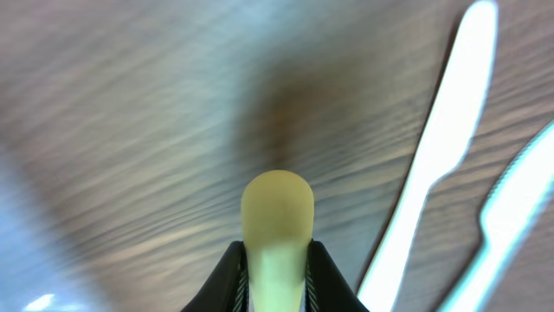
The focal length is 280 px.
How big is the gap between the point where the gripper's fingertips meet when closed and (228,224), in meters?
0.062

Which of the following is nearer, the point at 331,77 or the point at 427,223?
the point at 331,77

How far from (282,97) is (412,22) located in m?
0.062

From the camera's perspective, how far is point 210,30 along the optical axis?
0.119 m

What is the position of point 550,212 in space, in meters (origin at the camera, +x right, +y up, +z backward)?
(0.144, -0.030, -0.145)

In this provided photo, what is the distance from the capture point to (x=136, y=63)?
12.4 cm

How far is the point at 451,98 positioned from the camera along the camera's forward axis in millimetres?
125

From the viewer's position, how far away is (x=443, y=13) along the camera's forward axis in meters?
0.115

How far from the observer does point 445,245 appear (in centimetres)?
15.3

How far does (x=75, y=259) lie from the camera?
0.161 m

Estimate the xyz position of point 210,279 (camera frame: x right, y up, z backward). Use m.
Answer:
(-0.015, -0.030, -0.067)

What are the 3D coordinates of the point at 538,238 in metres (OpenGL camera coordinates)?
(0.143, -0.045, -0.150)

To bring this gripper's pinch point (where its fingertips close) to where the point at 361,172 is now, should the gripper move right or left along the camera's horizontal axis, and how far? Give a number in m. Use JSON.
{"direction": "right", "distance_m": 0.043}

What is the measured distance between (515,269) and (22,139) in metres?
0.271

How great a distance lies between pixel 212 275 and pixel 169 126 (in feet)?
0.280

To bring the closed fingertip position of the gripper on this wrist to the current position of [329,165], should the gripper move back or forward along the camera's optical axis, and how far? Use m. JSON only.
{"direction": "forward", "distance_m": 0.044}

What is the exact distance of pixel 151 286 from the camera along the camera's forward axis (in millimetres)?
167

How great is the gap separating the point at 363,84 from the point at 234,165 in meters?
0.072

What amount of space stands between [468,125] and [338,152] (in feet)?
0.199

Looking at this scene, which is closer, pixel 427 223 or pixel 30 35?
pixel 30 35

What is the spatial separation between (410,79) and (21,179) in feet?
0.653

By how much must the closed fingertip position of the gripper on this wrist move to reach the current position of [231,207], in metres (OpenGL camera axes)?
(-0.022, 0.007, -0.053)

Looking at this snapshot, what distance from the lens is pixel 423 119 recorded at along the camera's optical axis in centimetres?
13.0

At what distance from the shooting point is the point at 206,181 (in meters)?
0.143
